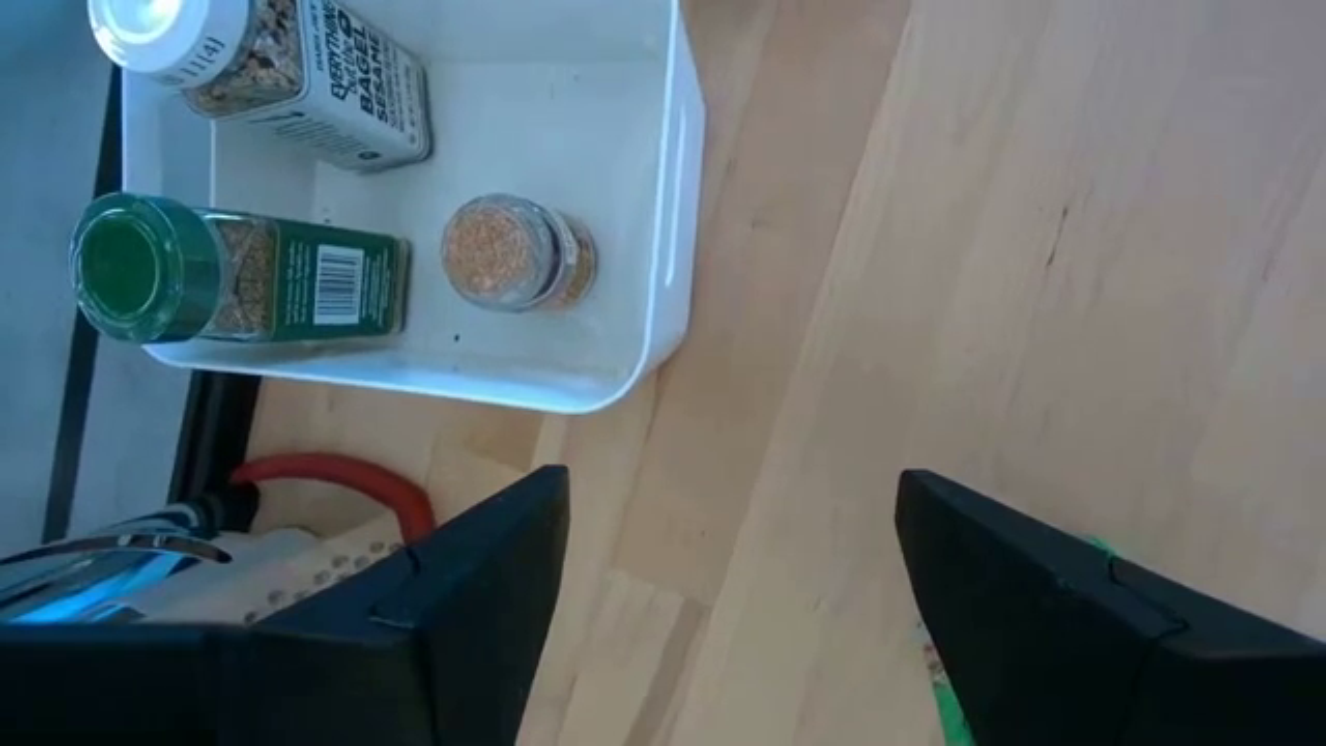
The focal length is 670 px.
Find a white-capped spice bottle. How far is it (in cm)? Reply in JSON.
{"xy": [282, 65], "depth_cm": 21.0}
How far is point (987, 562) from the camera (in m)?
0.079
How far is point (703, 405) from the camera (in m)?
0.272
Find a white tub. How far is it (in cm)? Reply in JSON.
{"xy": [564, 83], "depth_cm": 27.3}
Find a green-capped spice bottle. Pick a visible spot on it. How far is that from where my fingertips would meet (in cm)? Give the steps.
Where the fingertips would meet: pixel (731, 496), depth ≈ 11.0 cm
Green-capped spice bottle: pixel (187, 272), depth ≈ 19.3 cm
Forward = object depth − fingertip depth = 19.3 − 11.0 = 8.3 cm
Right of the fingertips ≈ -15.0 cm
Down from the fingertips ≈ -5.0 cm
Distance = √(forward² + right² + down²) = √(8.3² + (-15.0)² + (-5.0)²) = 17.9 cm
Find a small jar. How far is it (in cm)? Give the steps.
Location: (519, 249)
Edge pixels: (520, 197), (520, 311)
Size in pixels = 311 − 197 = 114 px
Actual size ≈ 3.8 cm
Depth = focal length × actual size / size in pixels = 670 × 3.8 / 114 = 22.3 cm
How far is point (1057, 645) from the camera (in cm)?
6.8
